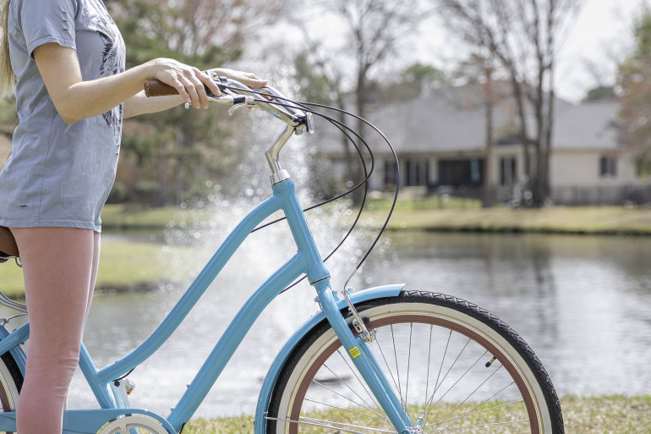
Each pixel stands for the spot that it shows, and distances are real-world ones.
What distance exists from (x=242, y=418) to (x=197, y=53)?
20960mm

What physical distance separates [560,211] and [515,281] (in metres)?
18.9

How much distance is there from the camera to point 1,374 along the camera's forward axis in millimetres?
2879

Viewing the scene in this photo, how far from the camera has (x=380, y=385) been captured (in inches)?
112

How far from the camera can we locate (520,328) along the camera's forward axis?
35.2 feet

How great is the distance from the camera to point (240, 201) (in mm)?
33577

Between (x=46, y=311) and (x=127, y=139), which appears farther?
(x=127, y=139)

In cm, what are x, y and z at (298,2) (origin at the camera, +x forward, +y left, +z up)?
(4006, 103, 803)

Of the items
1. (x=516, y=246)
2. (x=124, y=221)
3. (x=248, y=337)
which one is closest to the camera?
(x=248, y=337)

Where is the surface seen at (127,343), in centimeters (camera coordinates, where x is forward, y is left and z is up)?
(944, 175, -111)

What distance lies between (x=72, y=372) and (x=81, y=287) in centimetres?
24

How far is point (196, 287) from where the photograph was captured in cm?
286

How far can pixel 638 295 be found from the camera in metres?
13.8

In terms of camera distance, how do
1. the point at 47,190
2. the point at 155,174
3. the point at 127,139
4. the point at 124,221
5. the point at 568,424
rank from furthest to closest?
1. the point at 155,174
2. the point at 124,221
3. the point at 127,139
4. the point at 568,424
5. the point at 47,190

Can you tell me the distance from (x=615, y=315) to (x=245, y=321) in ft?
31.5

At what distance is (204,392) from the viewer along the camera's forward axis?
2839 mm

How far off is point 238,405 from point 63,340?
421 centimetres

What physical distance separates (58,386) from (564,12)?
1403 inches

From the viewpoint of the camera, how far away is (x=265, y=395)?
285cm

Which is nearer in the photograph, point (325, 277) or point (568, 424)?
point (325, 277)

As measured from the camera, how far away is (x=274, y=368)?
2859mm

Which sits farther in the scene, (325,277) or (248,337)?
(248,337)

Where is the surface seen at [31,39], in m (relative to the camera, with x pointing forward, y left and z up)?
(2.51, 0.69, 0.42)
